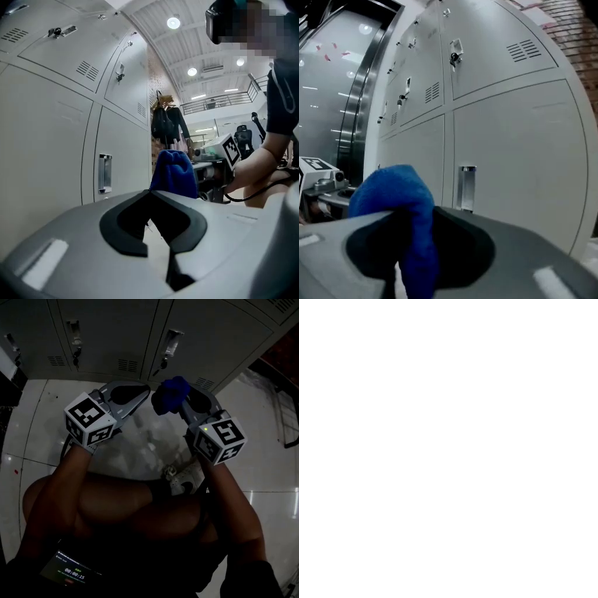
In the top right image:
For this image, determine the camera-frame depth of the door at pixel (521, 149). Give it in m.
0.182 meters
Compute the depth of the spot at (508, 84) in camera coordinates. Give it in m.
0.204 meters
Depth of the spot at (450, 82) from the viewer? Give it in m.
0.304 meters
